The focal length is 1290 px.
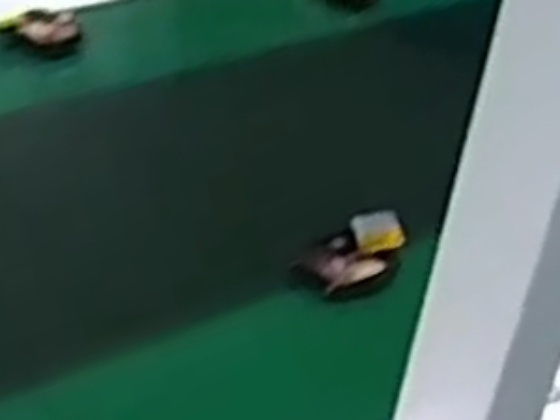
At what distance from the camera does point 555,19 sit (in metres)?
0.410

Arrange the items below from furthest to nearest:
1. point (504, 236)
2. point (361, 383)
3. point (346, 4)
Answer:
point (346, 4) > point (361, 383) > point (504, 236)

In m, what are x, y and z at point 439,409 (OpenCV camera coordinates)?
(0.060, 0.075, 0.489)

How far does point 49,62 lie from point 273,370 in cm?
24.0

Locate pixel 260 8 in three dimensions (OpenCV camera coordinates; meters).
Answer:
(-0.015, -0.143, 0.939)

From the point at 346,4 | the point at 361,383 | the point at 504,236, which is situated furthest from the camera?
the point at 346,4

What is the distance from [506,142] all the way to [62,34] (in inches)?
15.84

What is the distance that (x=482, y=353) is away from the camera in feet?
1.537

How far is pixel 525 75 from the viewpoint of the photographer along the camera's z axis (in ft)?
1.386

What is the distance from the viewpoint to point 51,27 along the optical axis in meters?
0.773

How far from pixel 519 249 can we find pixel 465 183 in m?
0.029

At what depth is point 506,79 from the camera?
1.407 ft

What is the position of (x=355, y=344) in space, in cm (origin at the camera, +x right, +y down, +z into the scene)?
(3.9, 6.9, 66.6)

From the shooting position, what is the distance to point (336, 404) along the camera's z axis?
26.68 inches

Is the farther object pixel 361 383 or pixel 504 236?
pixel 361 383

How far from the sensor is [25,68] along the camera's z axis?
30.85 inches

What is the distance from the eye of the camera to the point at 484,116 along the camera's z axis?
44.1 cm

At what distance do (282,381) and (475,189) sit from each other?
0.885ft

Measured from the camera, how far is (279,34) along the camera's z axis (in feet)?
3.073

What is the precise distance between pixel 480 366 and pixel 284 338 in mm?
230

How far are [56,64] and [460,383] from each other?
15.73 inches
